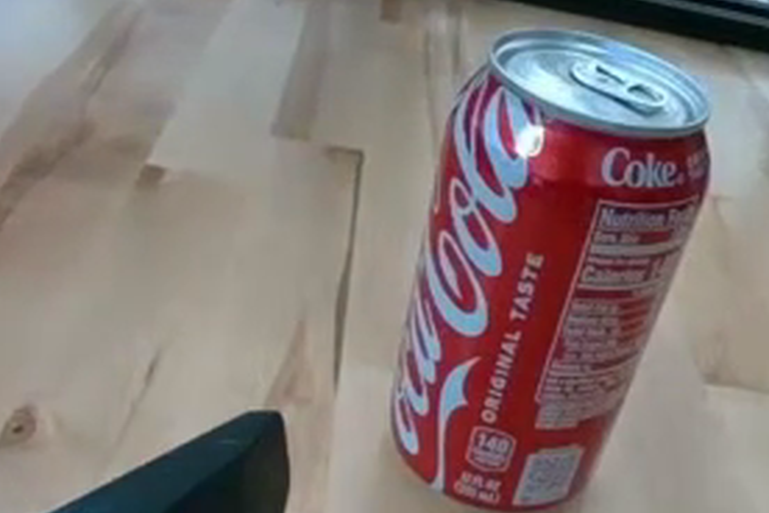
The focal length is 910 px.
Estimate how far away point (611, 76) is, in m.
0.218
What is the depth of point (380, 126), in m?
0.453
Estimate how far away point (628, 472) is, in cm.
29.4
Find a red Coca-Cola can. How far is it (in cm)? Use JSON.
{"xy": [572, 179], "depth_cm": 19.9}
